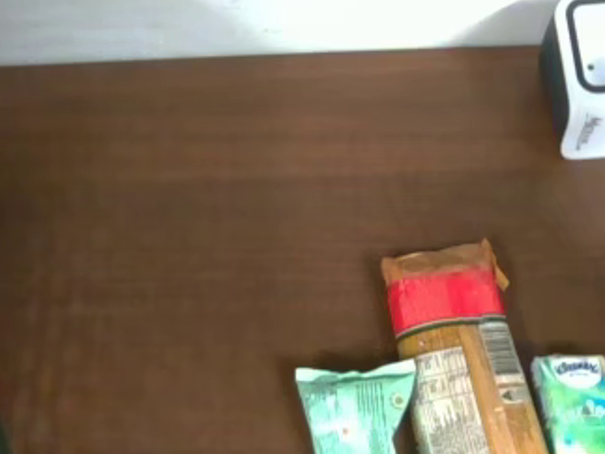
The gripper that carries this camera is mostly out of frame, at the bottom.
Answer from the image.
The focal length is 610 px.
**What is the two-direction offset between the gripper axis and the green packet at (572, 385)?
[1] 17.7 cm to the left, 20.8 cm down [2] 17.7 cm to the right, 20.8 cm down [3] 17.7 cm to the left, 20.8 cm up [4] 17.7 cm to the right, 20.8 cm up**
2

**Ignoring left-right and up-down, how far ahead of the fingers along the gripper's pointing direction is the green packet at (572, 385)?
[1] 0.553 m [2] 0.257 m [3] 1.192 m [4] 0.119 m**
2

